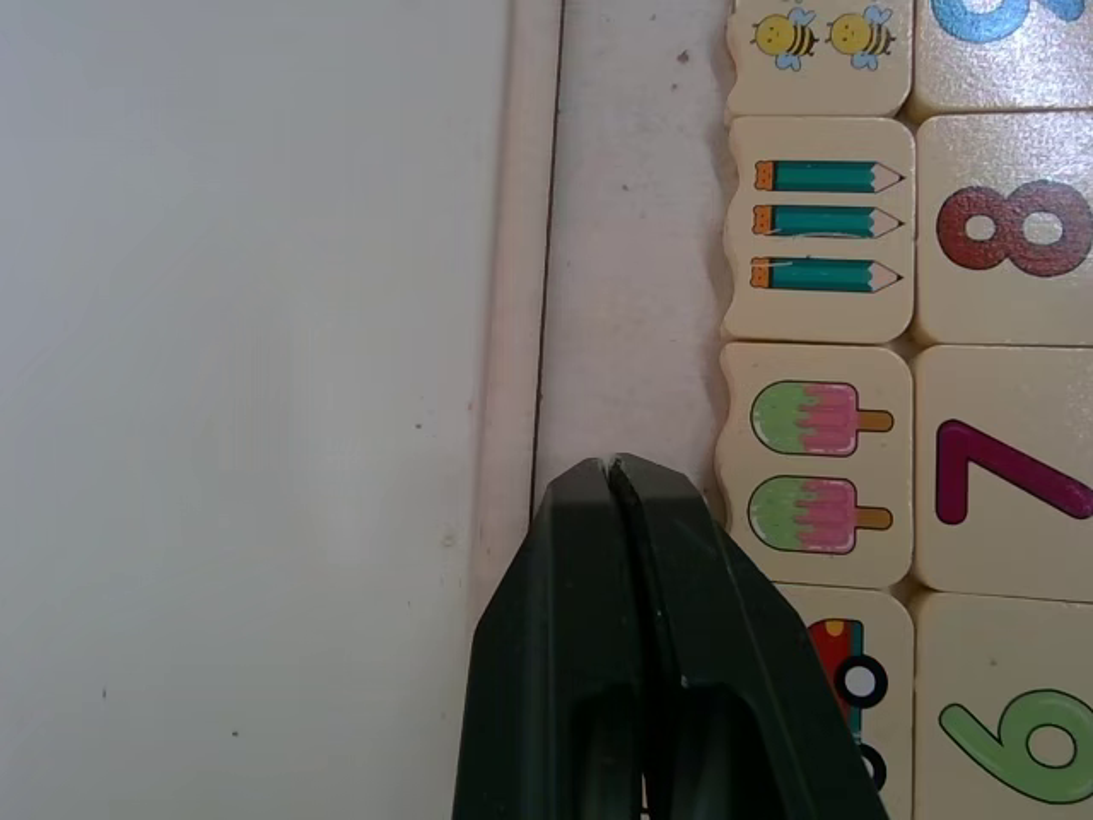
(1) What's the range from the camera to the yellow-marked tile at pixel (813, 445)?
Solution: About 0.098 metres.
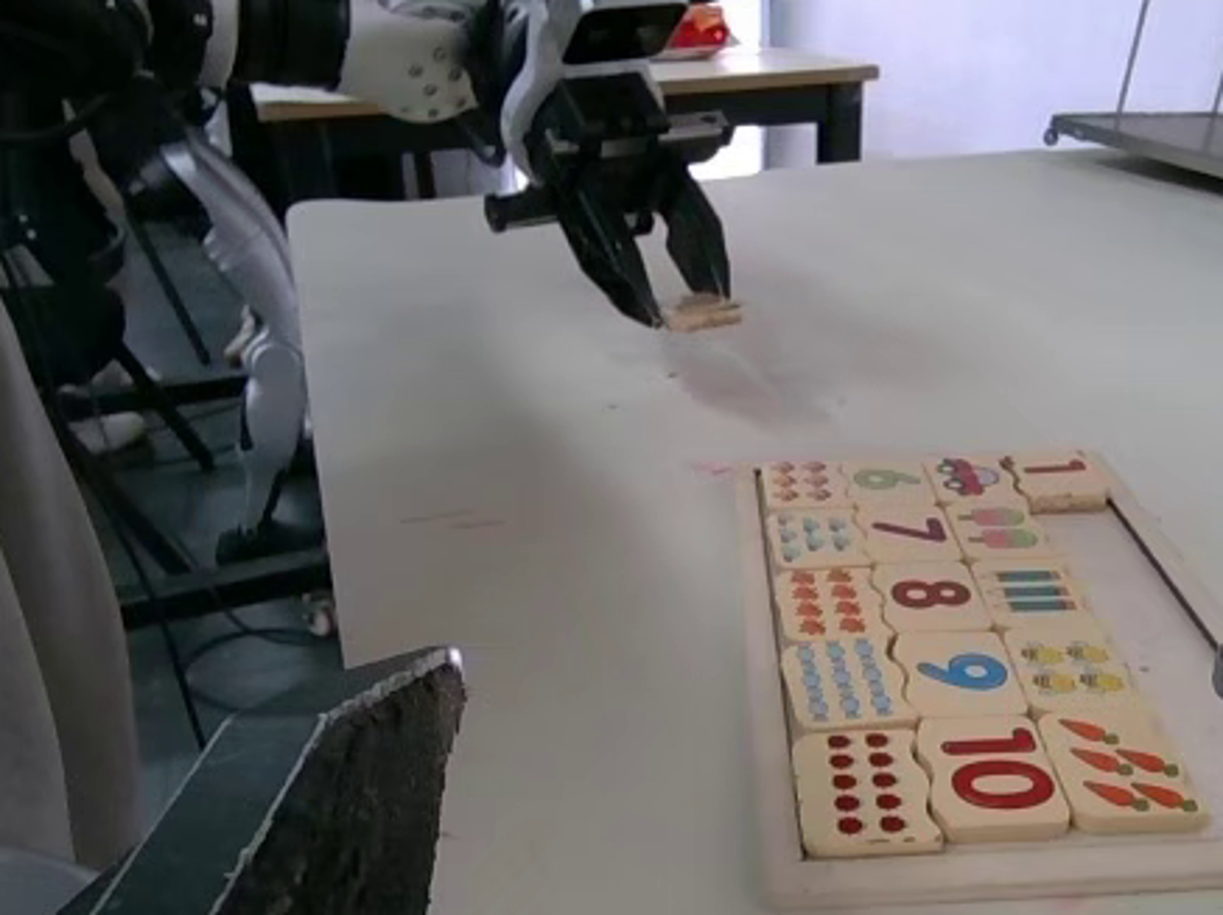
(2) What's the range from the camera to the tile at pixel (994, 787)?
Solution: About 0.234 metres.
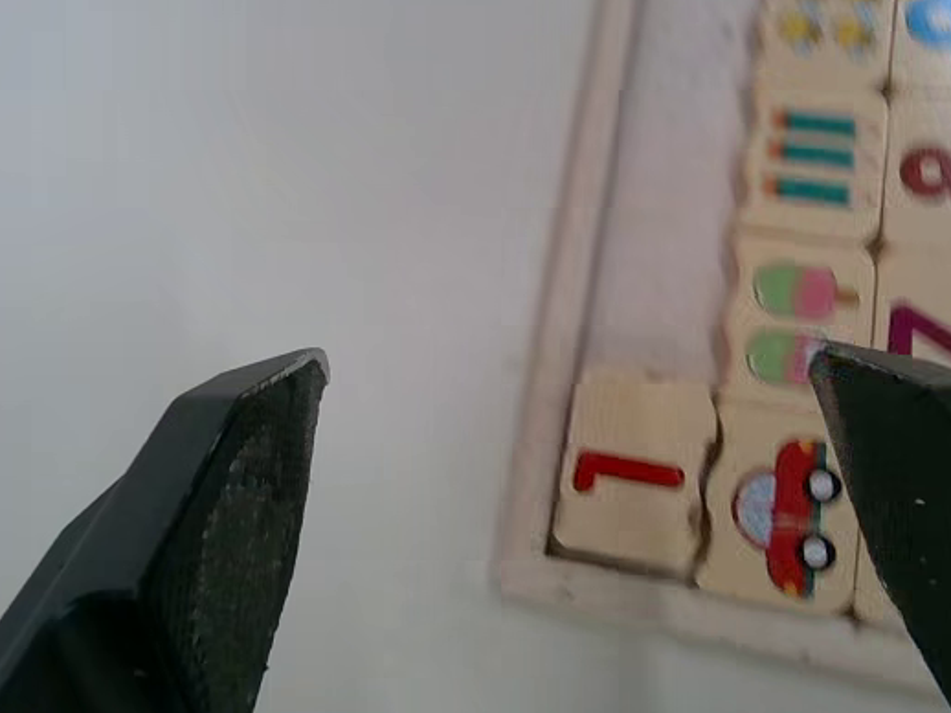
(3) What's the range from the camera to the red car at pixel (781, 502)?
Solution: About 0.134 metres.
